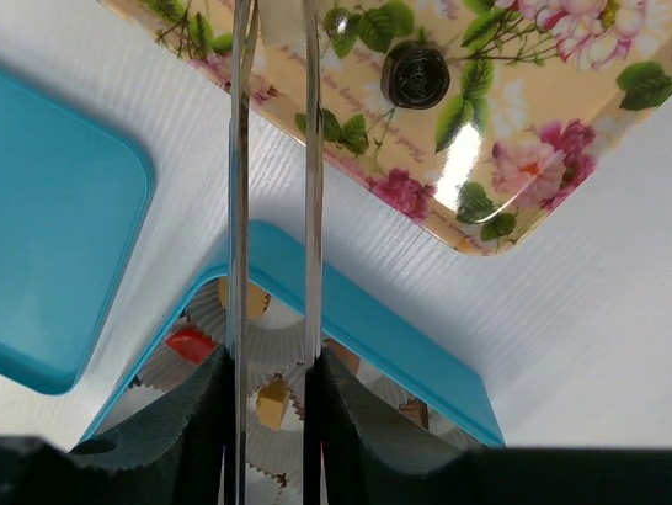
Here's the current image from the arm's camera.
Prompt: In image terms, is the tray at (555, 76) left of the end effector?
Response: No

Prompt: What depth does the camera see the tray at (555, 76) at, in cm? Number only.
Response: 20.1

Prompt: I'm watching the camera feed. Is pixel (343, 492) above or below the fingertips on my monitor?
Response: Below

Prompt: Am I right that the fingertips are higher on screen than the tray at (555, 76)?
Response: No

